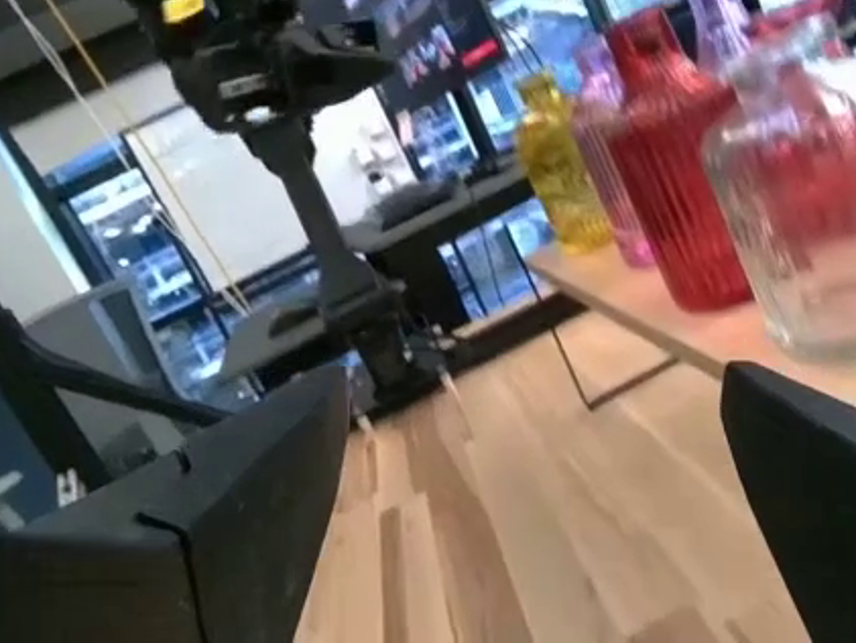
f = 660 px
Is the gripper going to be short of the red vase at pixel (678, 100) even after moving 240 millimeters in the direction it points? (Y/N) N.
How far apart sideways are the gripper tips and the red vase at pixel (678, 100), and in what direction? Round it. 0.07 meters to the right.
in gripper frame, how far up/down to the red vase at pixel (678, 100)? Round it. 0.03 meters up.
